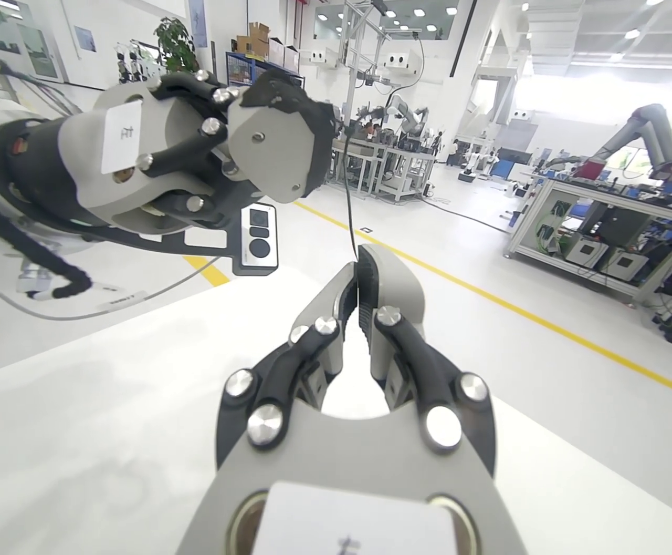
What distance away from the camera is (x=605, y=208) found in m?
2.50

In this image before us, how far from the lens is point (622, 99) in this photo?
15.894 feet

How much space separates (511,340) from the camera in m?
1.55

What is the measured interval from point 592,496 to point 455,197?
556.4 centimetres

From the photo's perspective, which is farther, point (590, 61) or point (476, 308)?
point (590, 61)

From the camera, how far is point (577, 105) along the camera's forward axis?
5208 millimetres

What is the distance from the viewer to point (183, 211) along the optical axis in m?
0.12

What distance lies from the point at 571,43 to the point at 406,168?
4958mm

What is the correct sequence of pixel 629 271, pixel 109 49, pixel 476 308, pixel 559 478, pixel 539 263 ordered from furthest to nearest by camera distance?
pixel 109 49
pixel 539 263
pixel 629 271
pixel 476 308
pixel 559 478

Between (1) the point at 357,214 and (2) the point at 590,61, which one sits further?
(2) the point at 590,61

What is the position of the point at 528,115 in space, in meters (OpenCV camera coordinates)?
(4.126, -3.439, 5.607)

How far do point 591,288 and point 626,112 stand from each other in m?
5.18

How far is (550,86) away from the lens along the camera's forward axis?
17.459ft

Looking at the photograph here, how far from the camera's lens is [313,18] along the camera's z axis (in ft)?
18.81

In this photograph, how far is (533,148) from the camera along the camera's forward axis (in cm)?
572.7

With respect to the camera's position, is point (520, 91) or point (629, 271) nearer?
point (629, 271)

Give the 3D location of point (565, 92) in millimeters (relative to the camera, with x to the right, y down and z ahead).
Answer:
(4690, -3740, 5249)

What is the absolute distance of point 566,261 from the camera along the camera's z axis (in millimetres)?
2512

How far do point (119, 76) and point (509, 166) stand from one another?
937.2cm

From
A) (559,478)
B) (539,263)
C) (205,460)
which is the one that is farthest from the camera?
(539,263)

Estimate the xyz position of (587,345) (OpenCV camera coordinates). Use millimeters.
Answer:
(1640, 609, 1658)

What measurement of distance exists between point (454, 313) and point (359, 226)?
150.5 centimetres

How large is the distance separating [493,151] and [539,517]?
733.3cm
